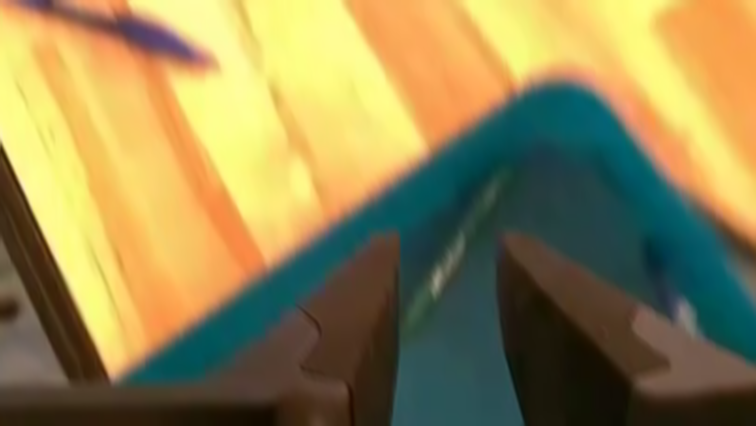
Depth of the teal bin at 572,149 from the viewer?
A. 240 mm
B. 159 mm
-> A
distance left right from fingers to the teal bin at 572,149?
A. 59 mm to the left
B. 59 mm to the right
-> B
